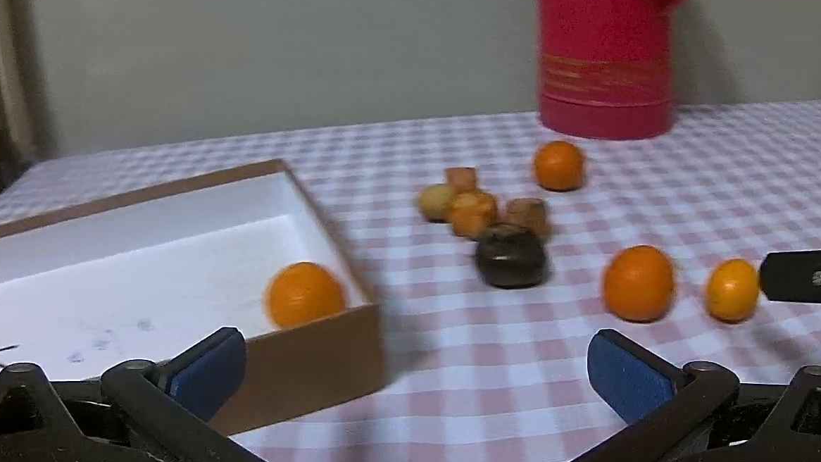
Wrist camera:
Q: I'm curious, is the dark round fruit at [510, 255] narrower than 9.4 cm?
A: Yes.
Q: In the picture, would the dark round fruit at [510, 255] be moved right or left to get to the deep orange fruit at [638, 284]?
A: right
Q: With respect to the deep orange fruit at [638, 284], what is the relative position of the brown box at [79, 290] along the camera's left/right, up/down and forward/back axes? (in centimeters)
A: left 33.5, down 2.0 and forward 6.7
